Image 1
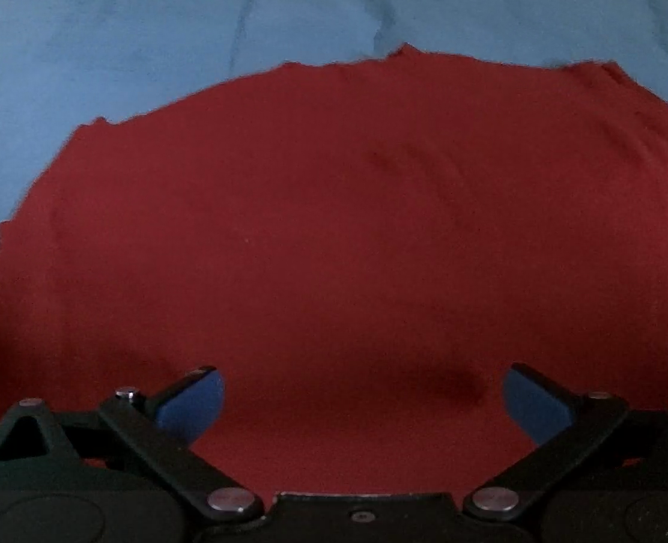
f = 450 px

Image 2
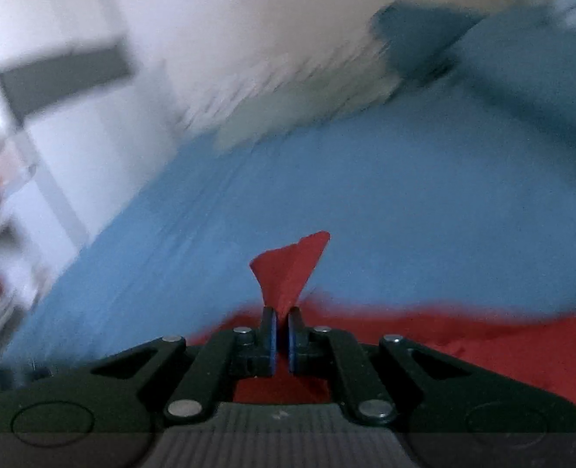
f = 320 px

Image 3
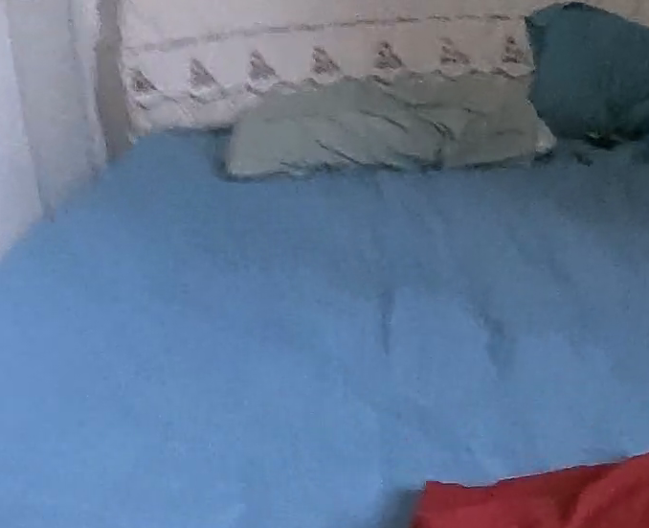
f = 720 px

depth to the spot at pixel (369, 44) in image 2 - 108.5 cm
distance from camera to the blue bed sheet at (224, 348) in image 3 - 73.4 cm
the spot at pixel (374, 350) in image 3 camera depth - 70.3 cm
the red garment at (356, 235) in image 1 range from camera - 19.3 cm
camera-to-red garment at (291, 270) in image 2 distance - 14.9 cm
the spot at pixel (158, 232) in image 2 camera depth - 67.9 cm
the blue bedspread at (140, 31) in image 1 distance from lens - 33.1 cm
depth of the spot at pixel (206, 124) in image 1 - 24.2 cm
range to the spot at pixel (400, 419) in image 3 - 58.2 cm
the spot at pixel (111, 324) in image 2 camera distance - 44.7 cm
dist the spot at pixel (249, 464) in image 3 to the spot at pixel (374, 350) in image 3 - 20.9 cm
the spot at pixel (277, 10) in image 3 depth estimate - 170.2 cm
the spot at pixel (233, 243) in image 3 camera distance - 103.4 cm
